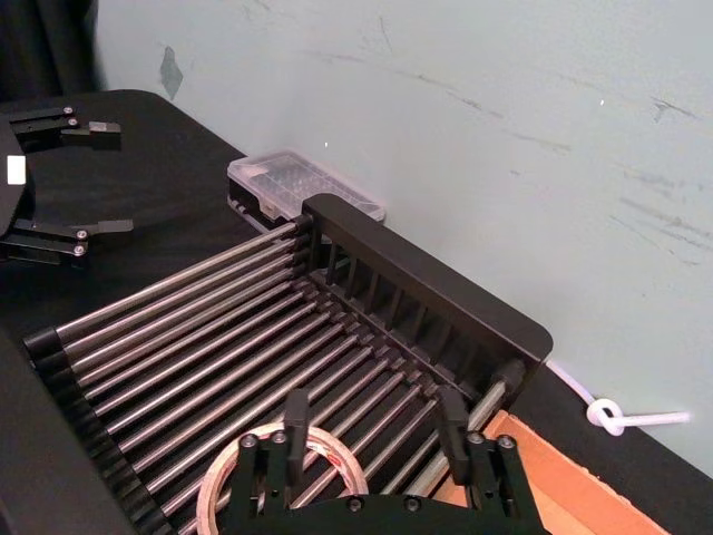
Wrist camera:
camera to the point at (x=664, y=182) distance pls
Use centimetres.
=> around 27.1 centimetres
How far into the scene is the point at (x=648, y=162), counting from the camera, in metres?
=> around 0.272 metres
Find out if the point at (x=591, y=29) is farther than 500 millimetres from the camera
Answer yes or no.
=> no
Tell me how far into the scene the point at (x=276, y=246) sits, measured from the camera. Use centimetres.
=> around 35.3 centimetres
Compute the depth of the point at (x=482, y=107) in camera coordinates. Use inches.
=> around 13.2 inches
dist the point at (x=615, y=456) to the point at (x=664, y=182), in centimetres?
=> around 20.0 centimetres
